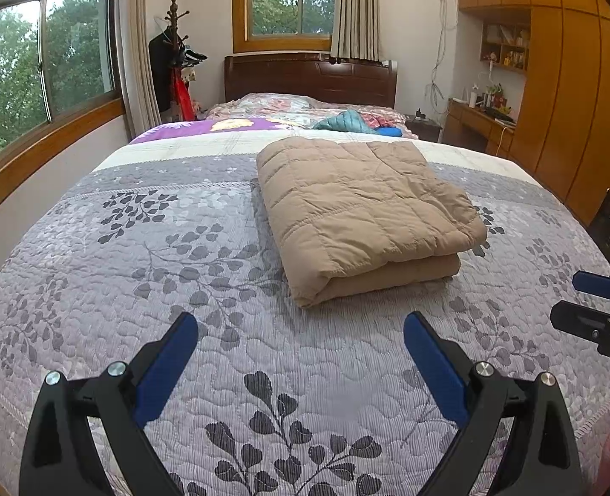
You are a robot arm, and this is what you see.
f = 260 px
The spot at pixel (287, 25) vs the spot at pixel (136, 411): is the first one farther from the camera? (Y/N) Y
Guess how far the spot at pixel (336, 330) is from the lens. About 25.9 centimeters
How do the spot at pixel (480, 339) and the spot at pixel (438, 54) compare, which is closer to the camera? The spot at pixel (480, 339)
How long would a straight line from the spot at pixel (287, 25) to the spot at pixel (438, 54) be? About 175.6 centimeters
